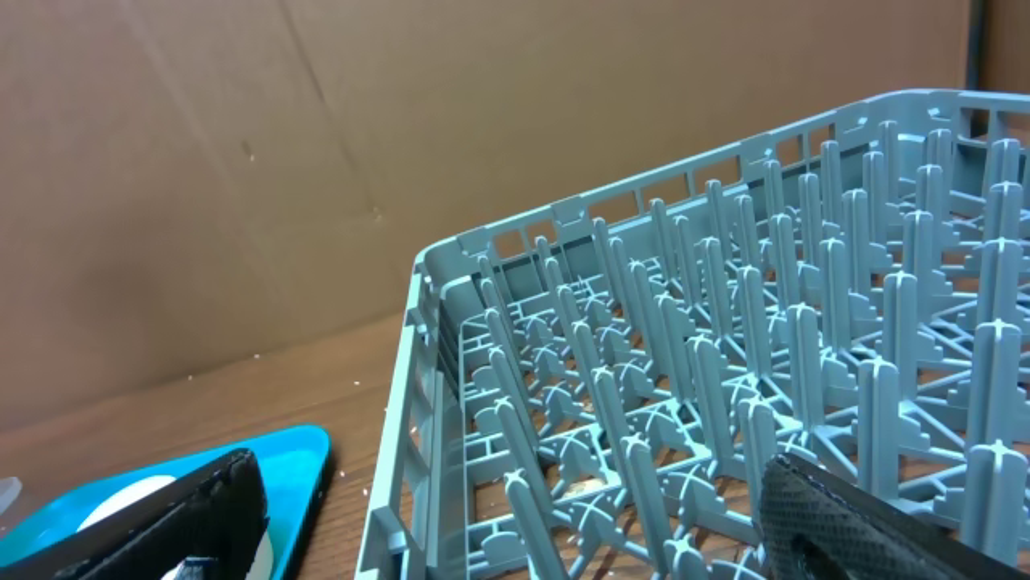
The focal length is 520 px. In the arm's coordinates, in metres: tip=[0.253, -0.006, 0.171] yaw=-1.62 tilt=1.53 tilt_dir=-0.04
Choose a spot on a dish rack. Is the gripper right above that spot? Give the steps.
Dish rack: pixel (752, 323)
Where the gripper would land: below the picture
Offset right in the picture ≈ 0.114 m
Offset up in the picture ≈ 0.210 m
Picture right, in the arm's axes = (cos(yaw), sin(yaw)) = (cos(-1.62), sin(-1.62)) = (-0.049, -0.999)
Picture up, in the arm's axes = (-sin(yaw), cos(yaw)) = (0.999, -0.049)
Move = offset right × picture right + offset up × picture up = 0.114 × (-0.049, -0.999) + 0.210 × (0.999, -0.049) = (0.204, -0.124) m
Goal = tip + move = (0.253, -0.006) + (0.204, -0.124) = (0.457, -0.130) m
Distance to move = √(0.204² + (-0.124)²) = 0.239 m
Lined up (within 0.02 m)? 0.239 ≥ 0.02, so no
